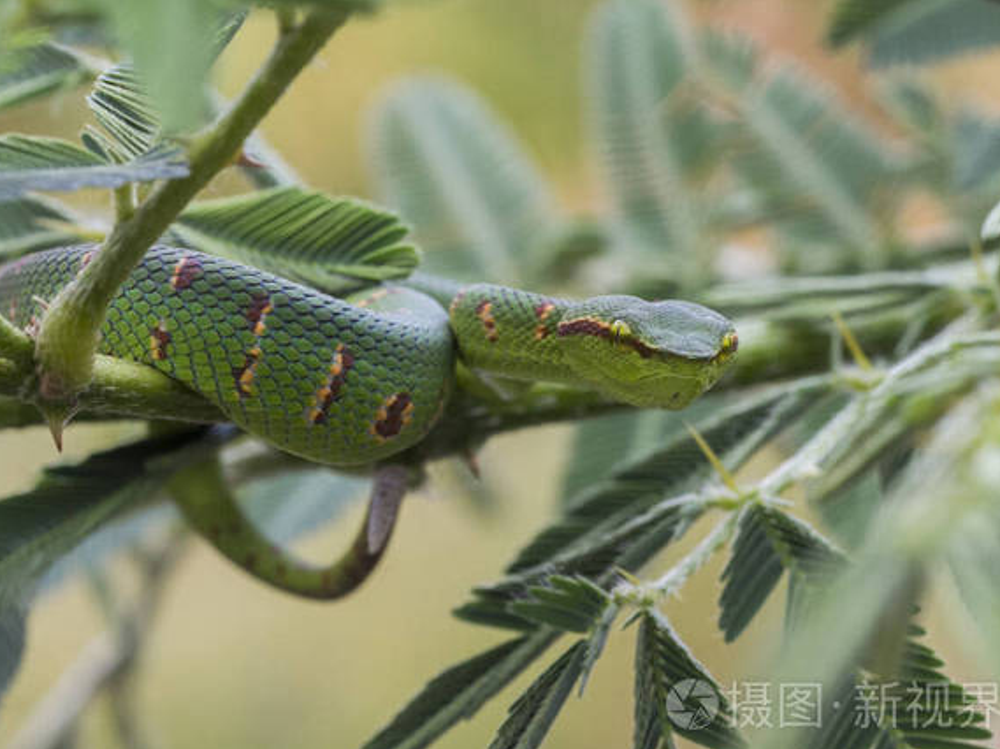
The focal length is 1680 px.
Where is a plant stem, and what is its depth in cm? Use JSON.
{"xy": [160, 211], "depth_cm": 23.1}
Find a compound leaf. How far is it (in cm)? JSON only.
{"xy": [303, 238], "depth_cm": 30.1}
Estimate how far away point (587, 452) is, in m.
0.413
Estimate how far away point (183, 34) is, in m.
0.182
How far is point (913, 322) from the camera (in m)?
0.351
